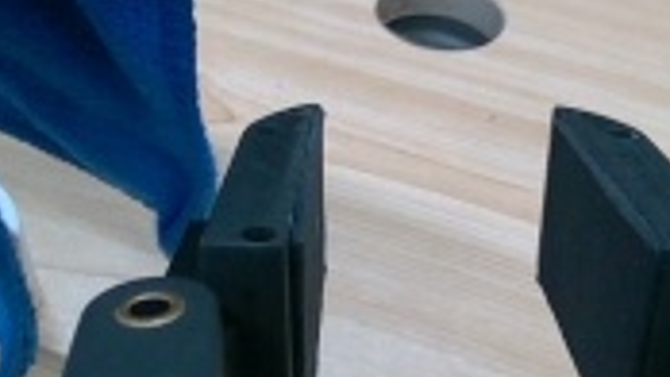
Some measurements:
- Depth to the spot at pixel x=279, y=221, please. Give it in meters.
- 0.08 m
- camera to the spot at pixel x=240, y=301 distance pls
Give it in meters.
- 0.08 m
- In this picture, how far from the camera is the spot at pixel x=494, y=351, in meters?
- 0.21 m
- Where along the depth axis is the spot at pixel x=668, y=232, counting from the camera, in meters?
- 0.08 m
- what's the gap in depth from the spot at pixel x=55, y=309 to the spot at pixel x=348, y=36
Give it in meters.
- 0.09 m
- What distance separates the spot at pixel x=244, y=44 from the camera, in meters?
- 0.30 m
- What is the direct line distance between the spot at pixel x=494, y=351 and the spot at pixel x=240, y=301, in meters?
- 0.15 m
